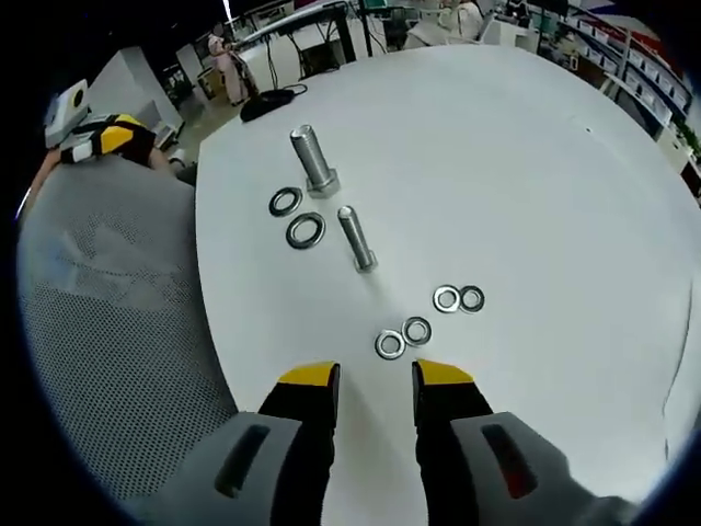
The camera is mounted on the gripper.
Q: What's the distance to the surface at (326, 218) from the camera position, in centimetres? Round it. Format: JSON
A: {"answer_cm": 19}
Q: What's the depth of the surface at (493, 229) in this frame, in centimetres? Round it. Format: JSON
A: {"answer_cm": 16}
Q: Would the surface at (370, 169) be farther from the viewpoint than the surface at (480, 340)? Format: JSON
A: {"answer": true}
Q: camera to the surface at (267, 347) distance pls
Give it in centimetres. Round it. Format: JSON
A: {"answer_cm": 15}
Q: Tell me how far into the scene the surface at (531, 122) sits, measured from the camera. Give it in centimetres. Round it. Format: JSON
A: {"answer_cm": 22}
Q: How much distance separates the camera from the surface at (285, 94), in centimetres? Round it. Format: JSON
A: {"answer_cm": 32}
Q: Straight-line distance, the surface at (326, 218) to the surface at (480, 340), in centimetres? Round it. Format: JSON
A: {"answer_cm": 15}
